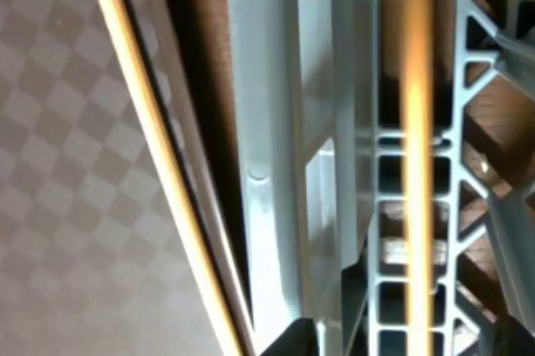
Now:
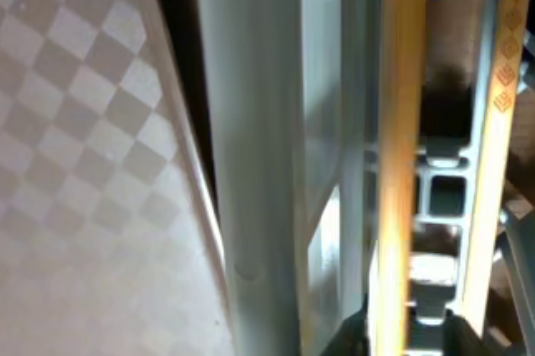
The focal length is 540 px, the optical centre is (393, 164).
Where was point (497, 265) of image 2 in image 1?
[484, 244]
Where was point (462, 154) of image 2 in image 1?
[445, 136]
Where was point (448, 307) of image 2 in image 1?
[440, 282]
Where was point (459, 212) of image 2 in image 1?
[445, 190]
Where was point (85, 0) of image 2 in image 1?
[109, 18]
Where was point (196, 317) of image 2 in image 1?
[204, 311]
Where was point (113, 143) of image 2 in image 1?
[131, 146]
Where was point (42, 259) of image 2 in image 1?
[61, 260]
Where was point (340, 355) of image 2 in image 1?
on the gripper
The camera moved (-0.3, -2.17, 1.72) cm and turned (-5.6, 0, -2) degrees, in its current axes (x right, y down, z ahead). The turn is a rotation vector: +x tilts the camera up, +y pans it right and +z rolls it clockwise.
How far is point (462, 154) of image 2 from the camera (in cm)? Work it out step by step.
Same point in image 1: (445, 136)
Lens distortion: small
With the camera's turn undone = (445, 136) rotated by (5.6, 0, 2) degrees = (447, 85)
Shift in y = 85 − 154 = -69 px
Pixels from centre = 85 − 164 = -79 px
Depth = (focal length × move down − pixels from centre × move ahead) / shift = (540 × (-2.17) − (-79) × 1.72) / (-69) = (-1171.8 − (-135.88)) / (-69) = -1035.92 / (-69) = 15.0 cm
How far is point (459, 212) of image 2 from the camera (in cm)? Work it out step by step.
Same point in image 1: (445, 190)
Lens distortion: small
With the camera's turn undone = (445, 190) rotated by (5.6, 0, 2) degrees = (445, 139)
Shift in y = 139 − 212 = -73 px
Pixels from centre = 139 − 164 = -25 px
Depth = (focal length × move down − pixels from centre × move ahead) / shift = (540 × (-2.17) − (-25) × 1.72) / (-73) = (-1171.8 − (-43)) / (-73) = -1128.8 / (-73) = 15.5 cm
